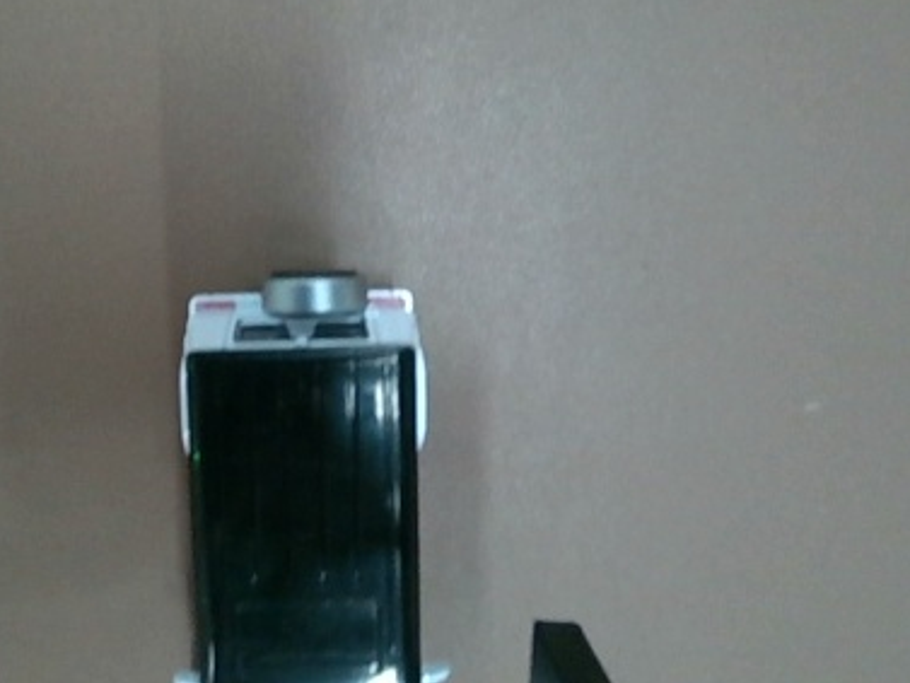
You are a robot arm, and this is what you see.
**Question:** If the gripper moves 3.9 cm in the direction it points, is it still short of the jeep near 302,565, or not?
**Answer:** no

